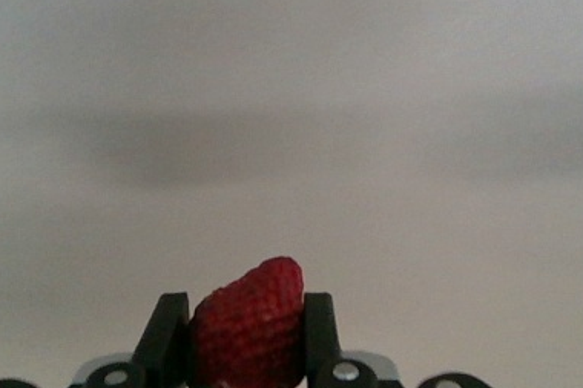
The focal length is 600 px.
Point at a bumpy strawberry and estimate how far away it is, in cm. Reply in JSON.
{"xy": [244, 327], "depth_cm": 13.4}
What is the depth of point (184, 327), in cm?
14.9
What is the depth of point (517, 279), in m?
0.288
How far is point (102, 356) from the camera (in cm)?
33.5
